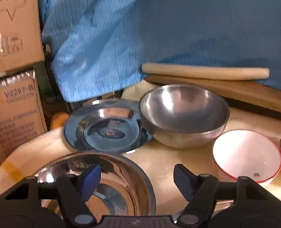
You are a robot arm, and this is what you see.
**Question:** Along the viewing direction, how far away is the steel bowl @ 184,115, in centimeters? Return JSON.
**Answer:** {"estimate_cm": 27}

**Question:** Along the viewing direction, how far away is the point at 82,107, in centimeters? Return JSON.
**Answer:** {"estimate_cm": 32}

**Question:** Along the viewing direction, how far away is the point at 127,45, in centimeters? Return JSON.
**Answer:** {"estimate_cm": 32}

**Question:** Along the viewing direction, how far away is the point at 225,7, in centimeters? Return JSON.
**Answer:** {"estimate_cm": 23}

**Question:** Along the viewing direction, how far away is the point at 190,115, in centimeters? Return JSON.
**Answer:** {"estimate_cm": 27}

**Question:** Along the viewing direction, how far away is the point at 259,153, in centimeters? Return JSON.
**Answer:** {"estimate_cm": 19}

